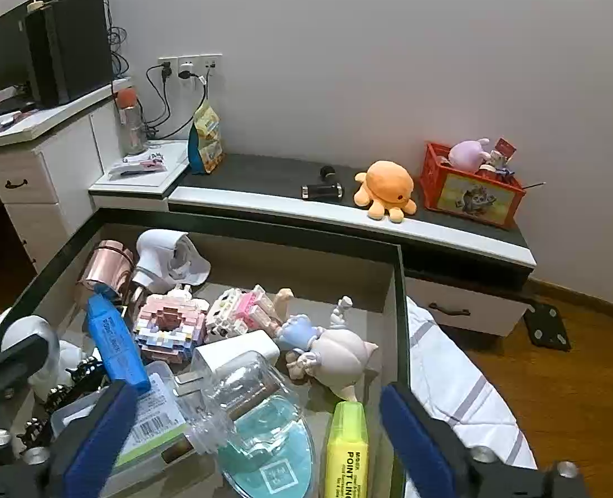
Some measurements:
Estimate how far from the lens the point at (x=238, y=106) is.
~113.5 centimetres

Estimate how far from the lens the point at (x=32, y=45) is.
~66.9 centimetres

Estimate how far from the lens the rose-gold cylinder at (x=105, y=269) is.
~24.0 centimetres

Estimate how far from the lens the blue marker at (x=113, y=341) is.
~18.7 centimetres

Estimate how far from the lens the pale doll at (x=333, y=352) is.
~20.5 centimetres

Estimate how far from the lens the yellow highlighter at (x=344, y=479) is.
~16.2 centimetres

